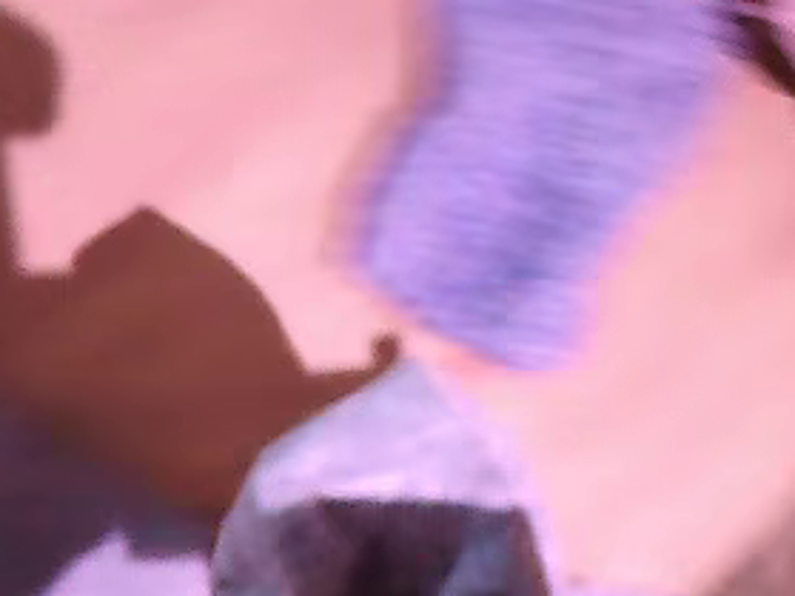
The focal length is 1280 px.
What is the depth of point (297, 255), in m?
0.352
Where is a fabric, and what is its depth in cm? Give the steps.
Location: (582, 38)
Edge pixels: (435, 44), (726, 59)
Size in the image = √((726 - 435)² + (59 - 44)²) = 291 px
Real size ≈ 8.9 cm
Distance = focal length × real size / size in the image = 1280 × 8.9 / 291 = 39.1 cm
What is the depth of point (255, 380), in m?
0.346
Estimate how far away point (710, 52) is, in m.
0.383
